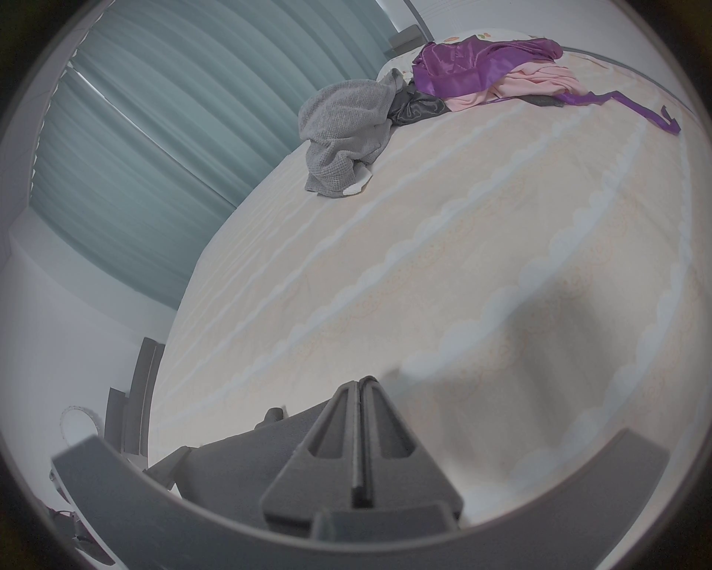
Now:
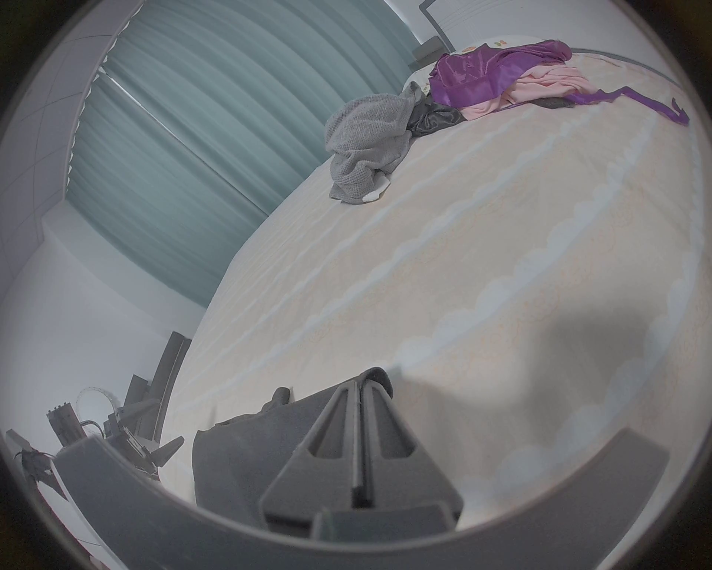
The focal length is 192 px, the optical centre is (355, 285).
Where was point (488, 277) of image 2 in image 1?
[493, 285]
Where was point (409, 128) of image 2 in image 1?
[390, 117]
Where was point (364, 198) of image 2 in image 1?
[344, 191]
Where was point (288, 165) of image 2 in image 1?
[257, 154]
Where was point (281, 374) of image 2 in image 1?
[270, 389]
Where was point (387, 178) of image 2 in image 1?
[368, 169]
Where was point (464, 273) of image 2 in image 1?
[466, 280]
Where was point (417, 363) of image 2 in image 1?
[424, 379]
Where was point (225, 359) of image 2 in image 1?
[204, 370]
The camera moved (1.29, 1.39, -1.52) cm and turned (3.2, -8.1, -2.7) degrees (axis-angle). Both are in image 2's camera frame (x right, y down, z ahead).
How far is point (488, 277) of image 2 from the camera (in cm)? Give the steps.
Match in image 1: (493, 285)
Lens distortion: too large to triangulate
Depth by eye ≈ 9.8 cm
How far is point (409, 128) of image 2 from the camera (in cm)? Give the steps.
Match in image 1: (390, 117)
Lens distortion: too large to triangulate
Depth by eye ≈ 28.6 cm
